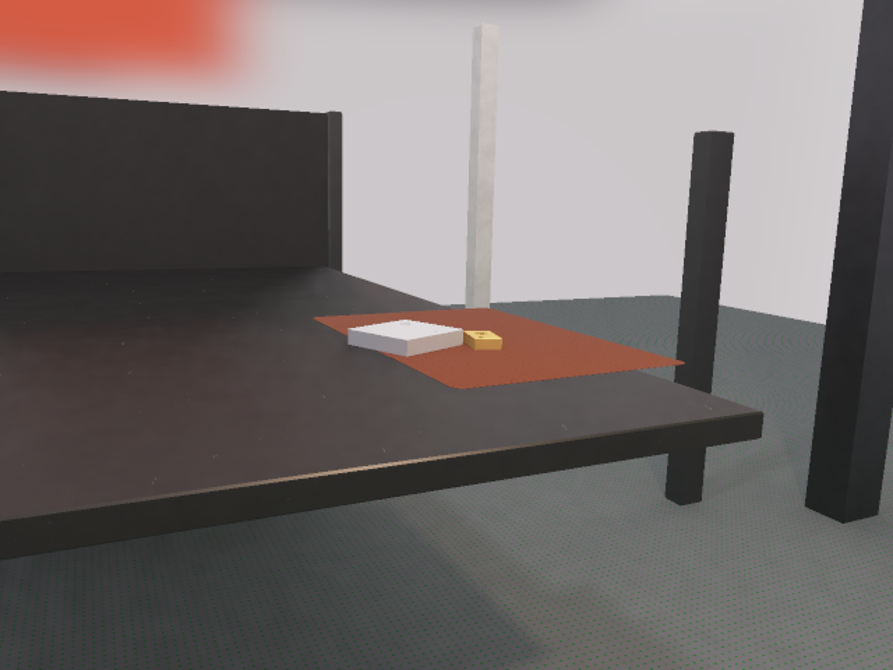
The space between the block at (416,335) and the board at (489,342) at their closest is 0.7 cm.
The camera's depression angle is 11°.
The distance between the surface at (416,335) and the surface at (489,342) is 10.4 cm.
